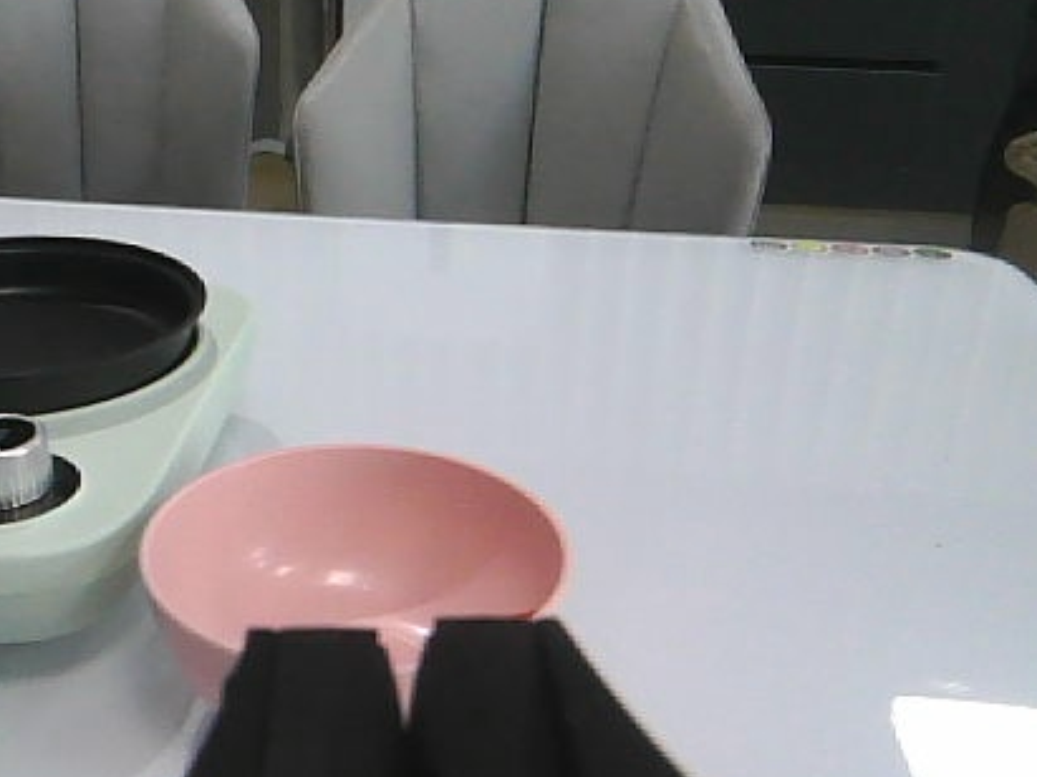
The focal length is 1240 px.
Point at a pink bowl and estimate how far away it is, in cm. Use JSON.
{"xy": [362, 543], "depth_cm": 43.9}
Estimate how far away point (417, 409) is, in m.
0.615
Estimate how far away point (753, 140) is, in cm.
119.3
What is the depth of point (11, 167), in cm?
177.6
